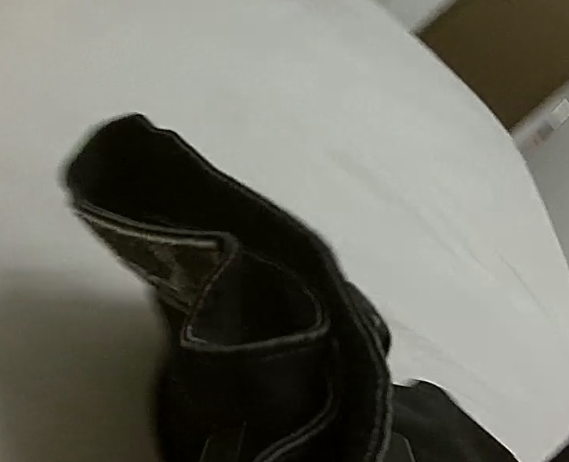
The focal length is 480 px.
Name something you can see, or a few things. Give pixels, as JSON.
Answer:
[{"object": "black pants", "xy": [249, 318]}]

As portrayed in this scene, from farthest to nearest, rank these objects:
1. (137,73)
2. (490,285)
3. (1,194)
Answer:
(490,285), (137,73), (1,194)

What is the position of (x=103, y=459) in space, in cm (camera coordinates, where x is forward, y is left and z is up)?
(20.7, 9.1, -11.2)

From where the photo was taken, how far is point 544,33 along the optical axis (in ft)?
7.332

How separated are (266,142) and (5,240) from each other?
28.2cm

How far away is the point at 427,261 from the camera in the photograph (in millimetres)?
537

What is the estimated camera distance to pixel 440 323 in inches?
18.74

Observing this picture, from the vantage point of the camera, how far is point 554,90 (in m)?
2.429

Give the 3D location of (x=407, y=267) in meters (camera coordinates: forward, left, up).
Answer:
(0.500, -0.132, -0.038)

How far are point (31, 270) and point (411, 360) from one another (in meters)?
0.319

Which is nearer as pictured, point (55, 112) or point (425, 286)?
point (55, 112)

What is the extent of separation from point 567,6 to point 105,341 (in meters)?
2.818

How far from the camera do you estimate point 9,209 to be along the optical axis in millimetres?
259

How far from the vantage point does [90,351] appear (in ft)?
0.783

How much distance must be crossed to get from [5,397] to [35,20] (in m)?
0.334

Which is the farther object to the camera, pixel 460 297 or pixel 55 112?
pixel 460 297

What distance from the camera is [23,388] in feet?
0.664

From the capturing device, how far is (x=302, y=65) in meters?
0.652
